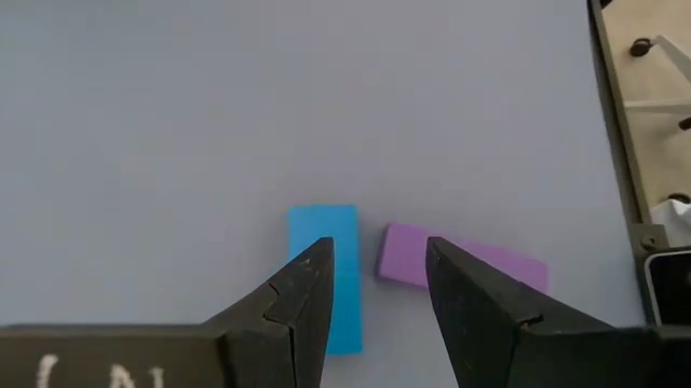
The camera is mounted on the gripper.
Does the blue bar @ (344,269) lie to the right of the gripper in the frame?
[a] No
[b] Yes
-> [a]
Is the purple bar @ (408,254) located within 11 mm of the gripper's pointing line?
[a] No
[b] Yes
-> [a]
